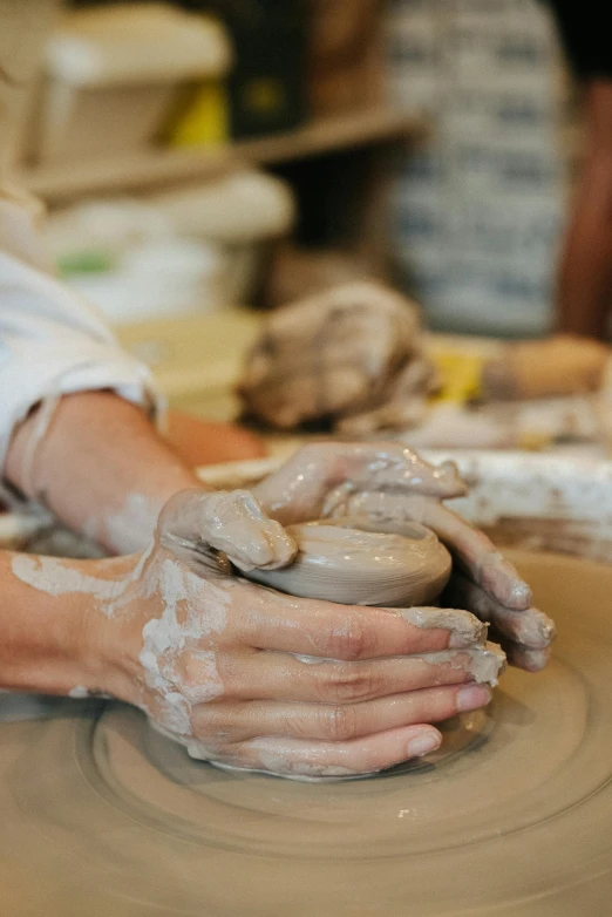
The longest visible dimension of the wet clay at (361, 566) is 3.7 inches.
